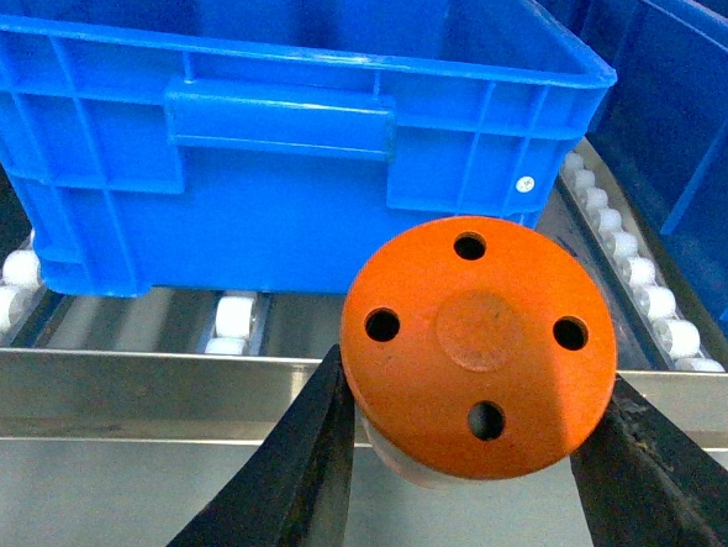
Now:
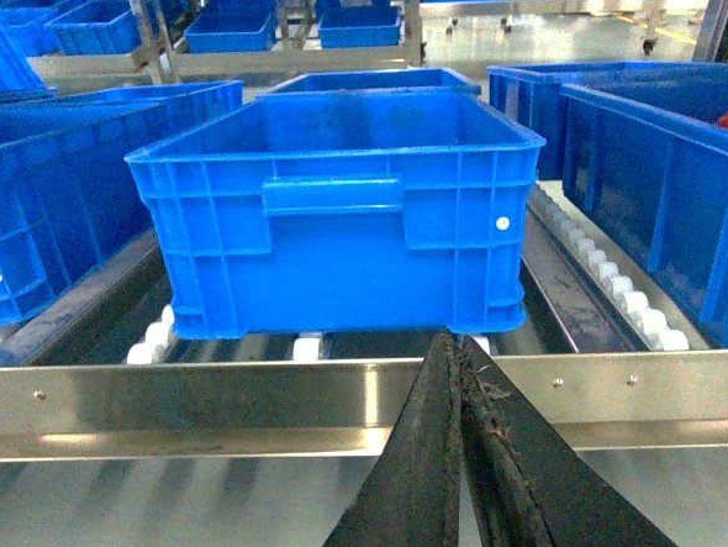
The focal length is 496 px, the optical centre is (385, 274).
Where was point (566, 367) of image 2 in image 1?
hidden
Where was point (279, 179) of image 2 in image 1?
[194, 86]
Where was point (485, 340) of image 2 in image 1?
hidden
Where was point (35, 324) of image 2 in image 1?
out of view
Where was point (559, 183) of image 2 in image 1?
hidden
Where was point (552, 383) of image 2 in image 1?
hidden
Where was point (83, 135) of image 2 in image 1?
out of view
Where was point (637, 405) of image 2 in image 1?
hidden
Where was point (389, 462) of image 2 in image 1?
on the gripper
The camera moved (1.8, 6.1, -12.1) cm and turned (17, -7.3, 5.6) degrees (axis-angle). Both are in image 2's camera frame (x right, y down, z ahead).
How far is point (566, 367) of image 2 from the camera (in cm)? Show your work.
Match in image 1: hidden, so can't triangulate
Depth ≈ 36.8 cm
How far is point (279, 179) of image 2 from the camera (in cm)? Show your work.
Match in image 1: (194, 86)
Lens distortion: small
Without the rotation = (194, 86) rotated by (-17, 7.3, -5.6) degrees = (264, 260)
Disparity in y = 260 − 179 = 81 px
Pixels from centre = 260 − 274 = -14 px
Depth = (focal length × move down − pixels from centre × move ahead) ÷ disparity = (496 × 6.1 − (-14) × (-12.1)) ÷ 81 = (3025.6 − 169.4) ÷ 81 = 2856.2 ÷ 81 = 35.3 cm
